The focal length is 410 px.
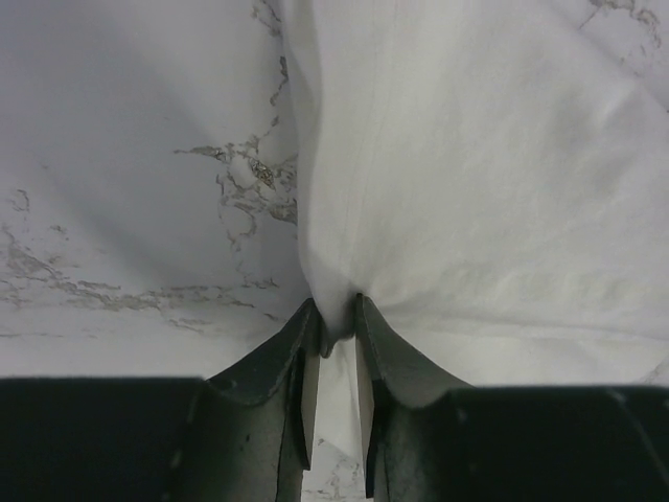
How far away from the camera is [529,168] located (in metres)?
0.138

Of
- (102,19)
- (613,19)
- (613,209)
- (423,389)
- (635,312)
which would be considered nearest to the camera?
(423,389)

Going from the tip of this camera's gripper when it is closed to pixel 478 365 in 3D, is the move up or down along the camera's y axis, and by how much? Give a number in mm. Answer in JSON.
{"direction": "down", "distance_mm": 33}

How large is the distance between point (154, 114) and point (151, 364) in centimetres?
9.1

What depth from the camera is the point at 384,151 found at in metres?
0.125

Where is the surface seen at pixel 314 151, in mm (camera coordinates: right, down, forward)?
(-8, -29, 119)

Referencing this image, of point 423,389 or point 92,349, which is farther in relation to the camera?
point 92,349

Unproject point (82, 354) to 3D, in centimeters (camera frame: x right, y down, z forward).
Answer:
(-8.9, 3.5, 13.9)

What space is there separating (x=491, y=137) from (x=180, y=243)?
4.07 inches

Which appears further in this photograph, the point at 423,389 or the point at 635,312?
the point at 635,312

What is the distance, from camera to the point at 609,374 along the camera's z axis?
202 millimetres

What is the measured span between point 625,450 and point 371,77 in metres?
0.104

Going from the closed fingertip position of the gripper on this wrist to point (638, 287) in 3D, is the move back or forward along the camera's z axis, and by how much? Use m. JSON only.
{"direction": "forward", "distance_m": 0.022}

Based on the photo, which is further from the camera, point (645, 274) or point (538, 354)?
point (538, 354)

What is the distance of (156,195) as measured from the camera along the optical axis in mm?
116

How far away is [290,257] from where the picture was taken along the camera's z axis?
5.48 inches

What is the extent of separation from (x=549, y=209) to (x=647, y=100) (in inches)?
1.78

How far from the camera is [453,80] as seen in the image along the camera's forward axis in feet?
0.389

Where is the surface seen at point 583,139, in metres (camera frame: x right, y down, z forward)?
(0.081, -0.038, 0.135)

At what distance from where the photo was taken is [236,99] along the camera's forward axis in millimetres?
108

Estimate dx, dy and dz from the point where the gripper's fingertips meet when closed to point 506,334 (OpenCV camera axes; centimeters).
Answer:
(7.4, 1.7, 2.8)

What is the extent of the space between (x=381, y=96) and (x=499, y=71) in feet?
0.120

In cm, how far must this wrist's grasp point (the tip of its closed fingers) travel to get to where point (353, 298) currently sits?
0.7

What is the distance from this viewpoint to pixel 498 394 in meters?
0.033

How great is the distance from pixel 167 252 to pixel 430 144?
0.289ft

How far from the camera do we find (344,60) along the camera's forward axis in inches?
4.24

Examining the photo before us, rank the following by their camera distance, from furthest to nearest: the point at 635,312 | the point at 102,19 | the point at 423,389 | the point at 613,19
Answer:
1. the point at 635,312
2. the point at 613,19
3. the point at 102,19
4. the point at 423,389
